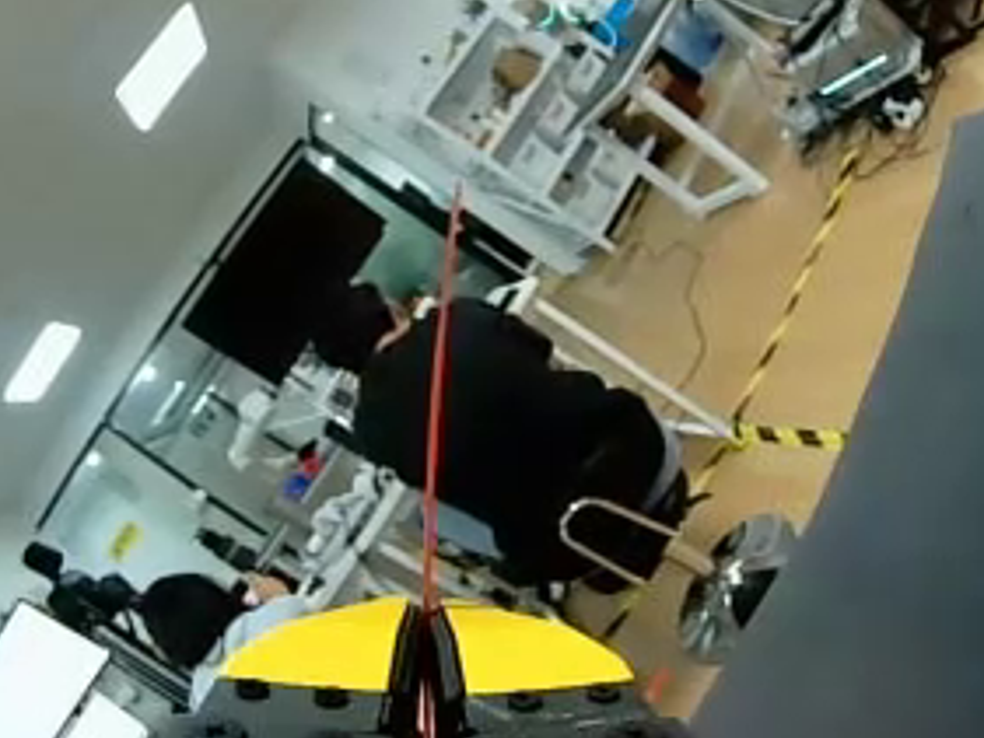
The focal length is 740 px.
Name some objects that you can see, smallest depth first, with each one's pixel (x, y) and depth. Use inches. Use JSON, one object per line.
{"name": "black office chair", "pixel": [611, 547], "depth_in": 49.3}
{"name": "black computer monitor", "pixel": [309, 236], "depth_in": 84.6}

